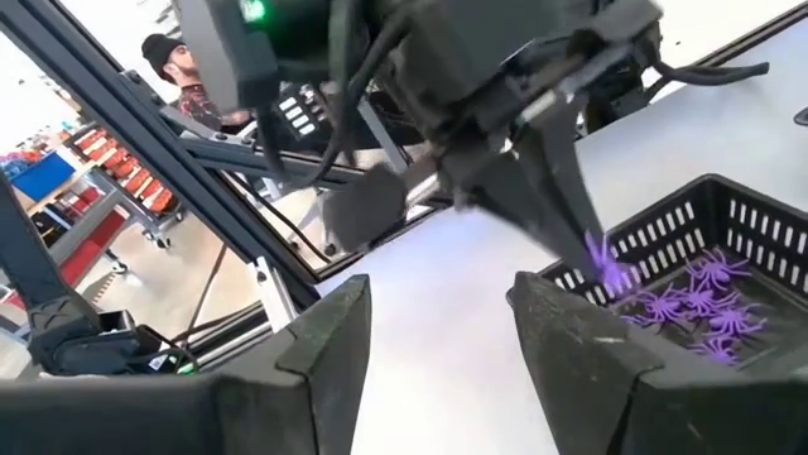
The trinket seen at column 604, row 268 lies to the gripper's right.
Only counting the approach direction, the trinket seen at column 604, row 268 is forward of the fingertip plane by 8.6 centimeters.
